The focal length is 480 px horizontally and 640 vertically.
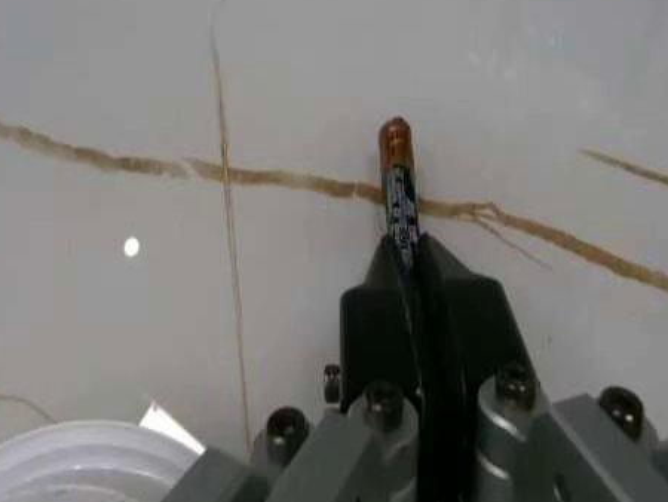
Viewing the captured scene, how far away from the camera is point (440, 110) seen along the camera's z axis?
142 mm

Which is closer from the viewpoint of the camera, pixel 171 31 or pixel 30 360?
pixel 30 360

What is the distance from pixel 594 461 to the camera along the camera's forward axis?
0.07m

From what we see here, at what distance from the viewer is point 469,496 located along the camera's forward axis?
9.5 centimetres

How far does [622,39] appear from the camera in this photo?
15.2cm

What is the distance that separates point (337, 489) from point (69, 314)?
0.08 meters

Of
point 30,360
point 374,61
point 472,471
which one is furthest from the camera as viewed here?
point 374,61

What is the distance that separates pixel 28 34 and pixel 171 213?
0.08 metres

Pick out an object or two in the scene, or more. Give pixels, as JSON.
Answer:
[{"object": "small black battery", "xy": [395, 181]}]

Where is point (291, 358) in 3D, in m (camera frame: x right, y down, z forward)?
(-0.010, 0.020, 0.116)

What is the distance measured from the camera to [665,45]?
150 millimetres

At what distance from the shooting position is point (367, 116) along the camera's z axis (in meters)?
0.14

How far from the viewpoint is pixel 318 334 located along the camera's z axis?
11.7cm

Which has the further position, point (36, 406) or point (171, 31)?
point (171, 31)

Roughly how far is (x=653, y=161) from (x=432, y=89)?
0.06 m

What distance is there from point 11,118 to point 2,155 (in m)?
0.01

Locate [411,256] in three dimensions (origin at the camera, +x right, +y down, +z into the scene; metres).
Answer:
(0.021, 0.001, 0.123)

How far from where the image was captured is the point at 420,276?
0.386ft
